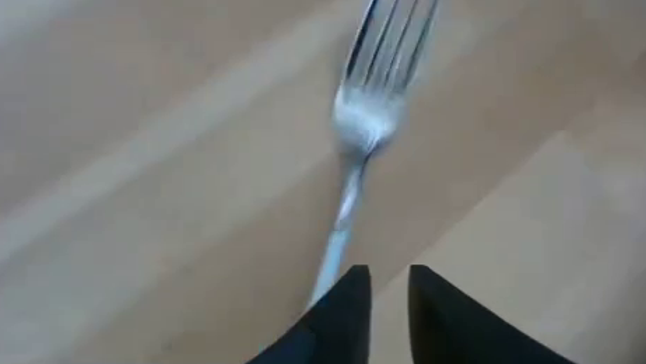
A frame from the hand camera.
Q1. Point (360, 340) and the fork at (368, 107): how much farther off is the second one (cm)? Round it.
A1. ~10 centimeters

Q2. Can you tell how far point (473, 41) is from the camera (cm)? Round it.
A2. ~19 centimeters

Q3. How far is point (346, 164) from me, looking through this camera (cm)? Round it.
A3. ~17 centimeters

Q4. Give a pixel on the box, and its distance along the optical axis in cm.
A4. can't see any box

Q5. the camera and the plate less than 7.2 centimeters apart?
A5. no plate visible

